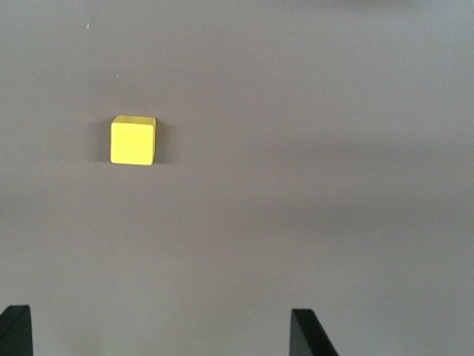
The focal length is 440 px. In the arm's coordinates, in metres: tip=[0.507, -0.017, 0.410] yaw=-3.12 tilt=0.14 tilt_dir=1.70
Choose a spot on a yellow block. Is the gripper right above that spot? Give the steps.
Yellow block: at (131, 142)
Spot straight below the gripper: (177, 124)
Gap right in the image ≈ -0.052 m
Gap up in the image ≈ -0.011 m
Image right, in the arm's axes = (cos(yaw), sin(yaw)) = (cos(-3.12), sin(-3.12)) = (-1.000, -0.022)
Image up, in the arm's axes = (-sin(yaw), cos(yaw)) = (0.022, -1.000)
Move = gap right × image right + gap up × image up = -0.052 × (-1.000, -0.022) + (-0.011) × (0.022, -1.000) = (0.052, 0.012) m
Goal = tip + move = (0.507, -0.017) + (0.052, 0.012) = (0.559, -0.005) m
Length of the move = √(0.052² + 0.012²) = 0.053 m
Lined up (within 0.02 m)? 0.053 ≥ 0.02, so no
